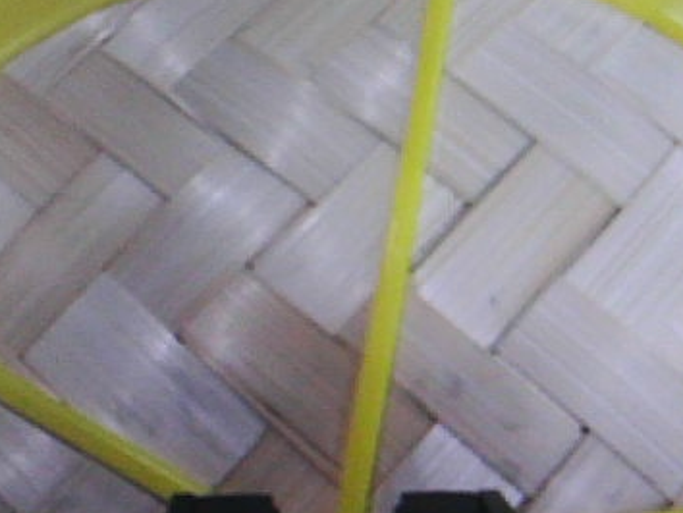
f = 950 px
### From point (327, 483), how far is point (620, 369), in centimetres? Leave out the unit.
4.7

### what is distance of point (327, 483) to the camera
Answer in centimetres. Leave out the unit.
13.3

### Estimate the real-world distance between point (112, 253) and point (29, 168). Answer in centimetres. Leave out the unit.
2.1

